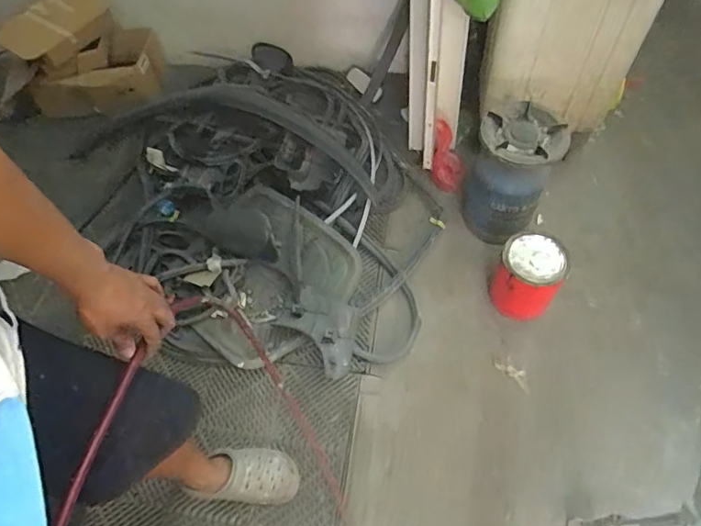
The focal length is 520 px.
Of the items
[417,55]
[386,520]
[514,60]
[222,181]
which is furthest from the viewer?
[222,181]

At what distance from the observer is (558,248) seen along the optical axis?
1.309 meters

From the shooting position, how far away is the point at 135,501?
1214 mm

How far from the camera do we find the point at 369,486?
3.977ft

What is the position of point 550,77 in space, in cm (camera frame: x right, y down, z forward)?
(52.2, -48.5, 135.8)

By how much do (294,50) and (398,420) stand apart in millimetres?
1390

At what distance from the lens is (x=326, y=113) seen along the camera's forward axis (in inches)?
69.88

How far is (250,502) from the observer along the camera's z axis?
1.179 meters

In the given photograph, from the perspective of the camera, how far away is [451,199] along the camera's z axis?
62.71 inches

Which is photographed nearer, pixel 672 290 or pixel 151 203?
pixel 672 290

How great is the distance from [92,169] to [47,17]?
510mm

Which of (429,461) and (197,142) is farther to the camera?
(197,142)

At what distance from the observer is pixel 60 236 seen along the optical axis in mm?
541

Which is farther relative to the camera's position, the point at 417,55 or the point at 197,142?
the point at 197,142

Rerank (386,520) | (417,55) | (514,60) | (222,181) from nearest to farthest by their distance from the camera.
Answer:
(386,520) < (514,60) < (417,55) < (222,181)

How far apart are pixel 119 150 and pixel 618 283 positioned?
1.649m

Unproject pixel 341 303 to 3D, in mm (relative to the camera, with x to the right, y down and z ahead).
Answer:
(-23, 106, 1367)

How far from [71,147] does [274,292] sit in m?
0.974

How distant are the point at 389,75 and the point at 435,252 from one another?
0.685m

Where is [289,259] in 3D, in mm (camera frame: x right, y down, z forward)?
(-168, -10, 1421)

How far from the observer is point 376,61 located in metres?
1.776

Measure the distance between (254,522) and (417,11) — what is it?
4.383 feet

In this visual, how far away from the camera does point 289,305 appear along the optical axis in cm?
142.5
